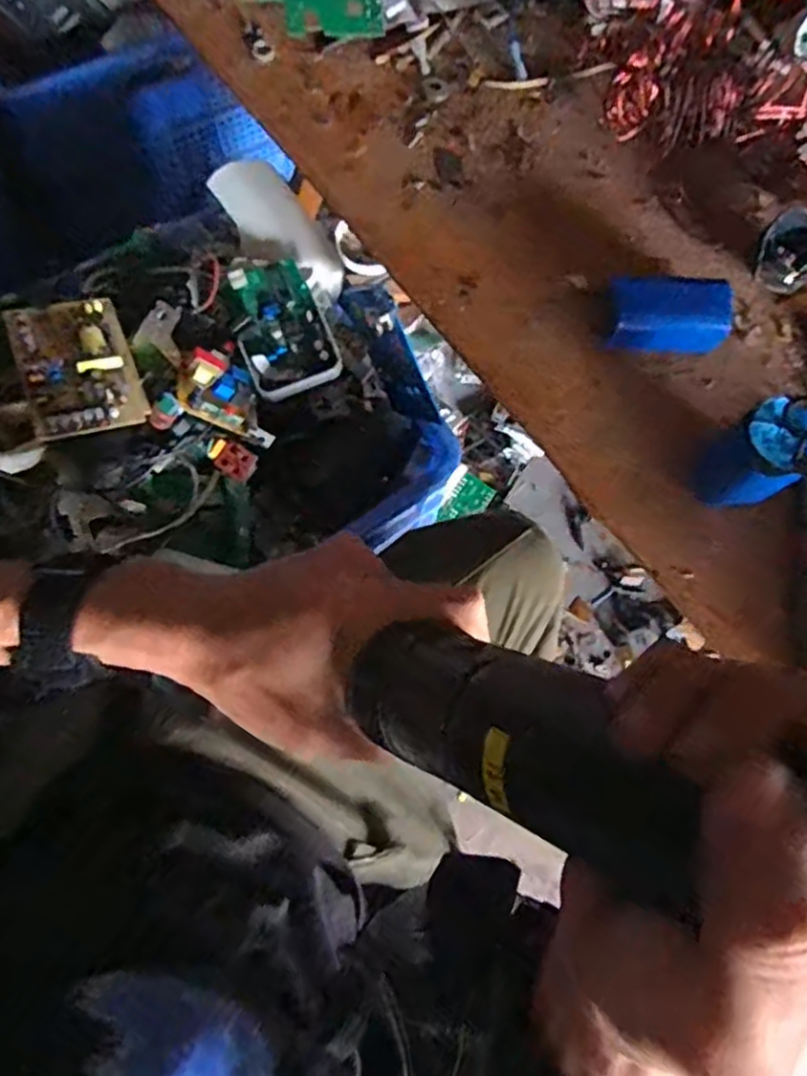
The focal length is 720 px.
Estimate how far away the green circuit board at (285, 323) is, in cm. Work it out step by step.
Opposite edges: (253, 262), (287, 400)
Actual size ≈ 14.3 cm
Size in the image = sqrt((287 - 253)^2 + (400 - 262)^2) = 142 px
Distance from the camera = focal length * actual size / size in the image = 720 * 14.3 / 142 = 72.5 cm
